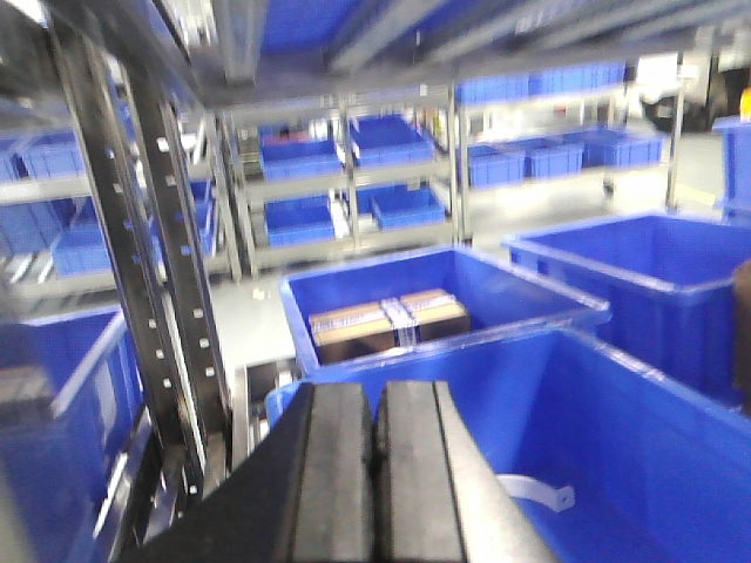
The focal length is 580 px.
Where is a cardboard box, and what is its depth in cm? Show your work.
Location: (441, 317)
Endpoints: (414, 318), (464, 307)
Apparent size = sqrt((464 - 414)^2 + (318 - 307)^2) = 51 px
Real size: about 8.3 cm
Depth = focal length * real size / apparent size = 580 * 8.3 / 51 = 94.4 cm
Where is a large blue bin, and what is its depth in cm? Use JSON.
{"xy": [561, 411], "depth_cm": 60.9}
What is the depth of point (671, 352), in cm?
70.6
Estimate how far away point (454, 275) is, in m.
1.06
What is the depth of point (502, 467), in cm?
62.1
